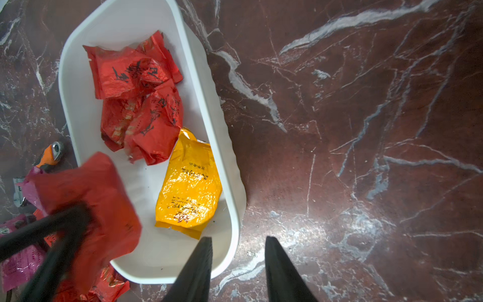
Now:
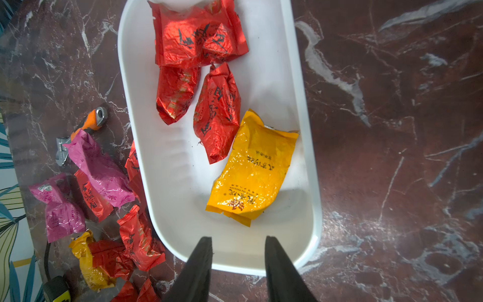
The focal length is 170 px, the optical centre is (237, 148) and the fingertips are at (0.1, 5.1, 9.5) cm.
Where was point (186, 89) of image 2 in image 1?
[131, 117]
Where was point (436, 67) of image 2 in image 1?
[323, 79]
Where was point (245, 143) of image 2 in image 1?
[180, 157]
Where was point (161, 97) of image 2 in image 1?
[105, 126]
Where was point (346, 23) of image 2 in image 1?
[255, 50]
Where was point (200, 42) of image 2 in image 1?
[136, 76]
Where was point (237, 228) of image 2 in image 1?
[189, 242]
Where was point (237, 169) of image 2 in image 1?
[175, 182]
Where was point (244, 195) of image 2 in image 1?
[187, 206]
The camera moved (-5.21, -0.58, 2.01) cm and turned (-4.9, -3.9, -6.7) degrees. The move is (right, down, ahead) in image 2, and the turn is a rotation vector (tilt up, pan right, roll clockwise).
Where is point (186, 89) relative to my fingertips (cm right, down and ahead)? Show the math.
Match in image 1: (131, 117)
Lens distortion: small
Corrected for the turn = (131, 117) rotated by (4.9, 3.9, 6.7) degrees = (149, 92)
Shift in x = 149 - 186 = -37 px
Pixels from centre = 149 - 237 = -88 px
Depth = (focal length × move right - pixels from centre × move ahead) / shift = (170 × (-5.21) - (-88) × 2.01) / (-37) = (-885.7 - (-176.88)) / (-37) = -708.82 / (-37) = 19.2 cm
Right of the camera ≈ -5.8 cm
Down from the camera ≈ -6.2 cm
Offset = (right, down, depth) - fingertips = (-5.8, -6.2, 19.2) - (0.1, 5.1, 9.5) = (-5.9, -11.3, 9.7) cm
Between the fingers? no
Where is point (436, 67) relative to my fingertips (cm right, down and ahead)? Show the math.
Match in image 1: (323, 79)
Lens distortion: small
Corrected for the turn = (323, 79) rotated by (4.9, 3.9, 6.7) degrees = (351, 70)
Shift in x = 351 - 436 = -85 px
Pixels from centre = 351 - 237 = 114 px
Depth = (focal length × move right - pixels from centre × move ahead) / shift = (170 × (-5.21) - 114 × 2.01) / (-85) = (-885.7 - 229.14) / (-85) = -1114.84 / (-85) = 13.1 cm
Right of the camera ≈ 15.5 cm
Down from the camera ≈ -5.9 cm
Offset = (right, down, depth) - fingertips = (15.5, -5.9, 13.1) - (0.1, 5.1, 9.5) = (15.4, -11.0, 3.6) cm
Between the fingers? no
